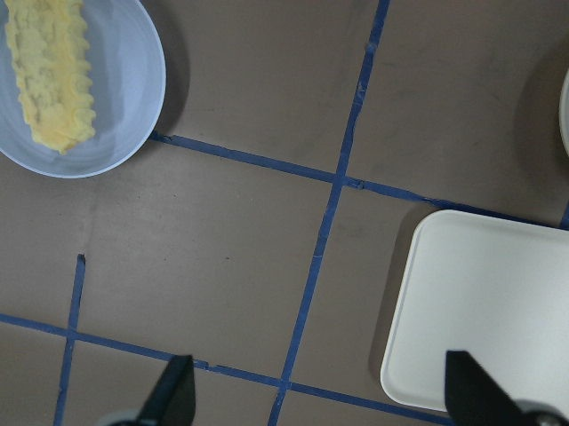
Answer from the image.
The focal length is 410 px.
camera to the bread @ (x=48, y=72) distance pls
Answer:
0.363 metres
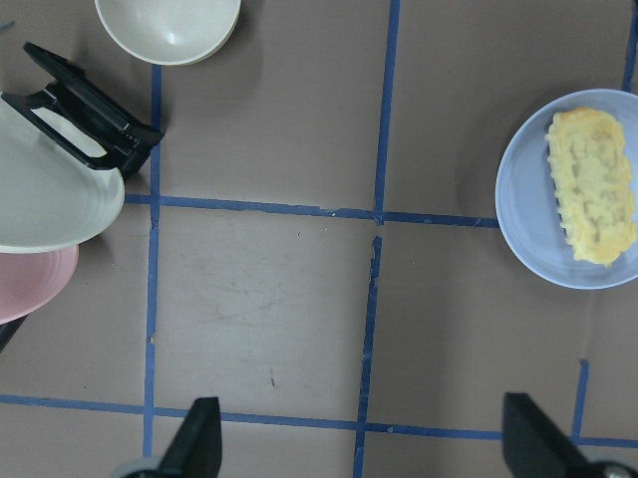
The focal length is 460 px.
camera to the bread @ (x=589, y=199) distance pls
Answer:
0.439 metres
